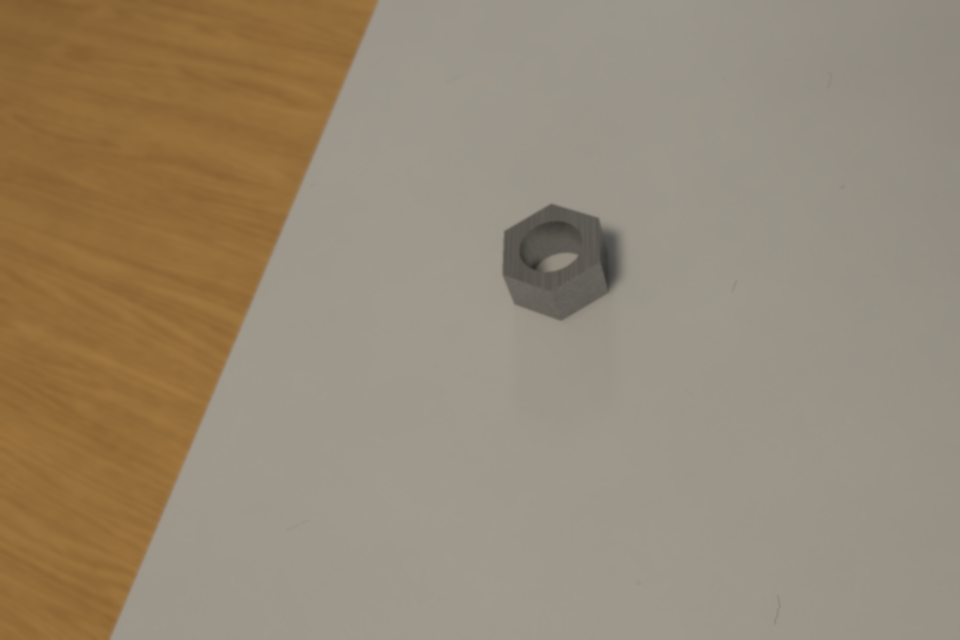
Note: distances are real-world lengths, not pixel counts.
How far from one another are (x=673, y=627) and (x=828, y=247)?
0.080 metres

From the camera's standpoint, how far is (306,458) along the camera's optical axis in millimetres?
217

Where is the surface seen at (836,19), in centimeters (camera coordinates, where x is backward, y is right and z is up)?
(-24.8, 7.9, 6.7)

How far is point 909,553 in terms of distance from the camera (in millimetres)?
176

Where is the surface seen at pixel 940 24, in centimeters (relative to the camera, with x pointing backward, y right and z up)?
(-23.9, 9.9, 6.3)

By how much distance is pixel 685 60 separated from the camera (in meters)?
0.254

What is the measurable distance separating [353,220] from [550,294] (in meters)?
0.060

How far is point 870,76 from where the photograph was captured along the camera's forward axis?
236 millimetres

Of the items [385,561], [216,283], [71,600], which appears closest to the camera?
[385,561]

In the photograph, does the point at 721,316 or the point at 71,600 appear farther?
the point at 71,600

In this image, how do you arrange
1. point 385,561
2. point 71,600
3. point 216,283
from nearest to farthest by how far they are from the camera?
point 385,561 < point 71,600 < point 216,283

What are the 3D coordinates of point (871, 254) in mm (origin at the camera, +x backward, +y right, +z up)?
(-210, 74, 12)

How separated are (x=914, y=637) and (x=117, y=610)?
1.463 ft

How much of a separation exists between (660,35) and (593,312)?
79 millimetres

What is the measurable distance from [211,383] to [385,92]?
360 millimetres

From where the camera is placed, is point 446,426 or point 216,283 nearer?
point 446,426

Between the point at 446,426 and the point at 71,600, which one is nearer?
the point at 446,426

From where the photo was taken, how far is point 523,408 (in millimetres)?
211

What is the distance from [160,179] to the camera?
0.712 meters

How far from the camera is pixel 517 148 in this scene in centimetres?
25.1

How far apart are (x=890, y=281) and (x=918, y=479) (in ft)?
0.133

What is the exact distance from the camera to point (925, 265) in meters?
0.206

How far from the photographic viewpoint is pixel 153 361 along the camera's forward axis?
622 millimetres
